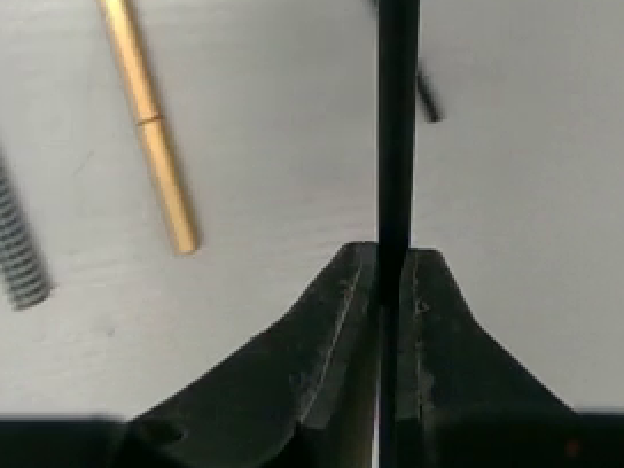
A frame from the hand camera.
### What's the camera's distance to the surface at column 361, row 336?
Roughly 105 mm from the viewpoint.

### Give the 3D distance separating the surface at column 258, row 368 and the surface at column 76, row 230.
The distance is about 181 mm.

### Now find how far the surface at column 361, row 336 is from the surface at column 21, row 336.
Approximately 190 mm.

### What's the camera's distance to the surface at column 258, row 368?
Roughly 95 mm from the viewpoint.

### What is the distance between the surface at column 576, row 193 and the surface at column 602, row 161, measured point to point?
Looks like 12 mm.

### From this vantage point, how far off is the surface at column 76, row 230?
Somewhere near 265 mm.

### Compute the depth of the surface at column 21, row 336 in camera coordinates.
Roughly 273 mm from the viewpoint.

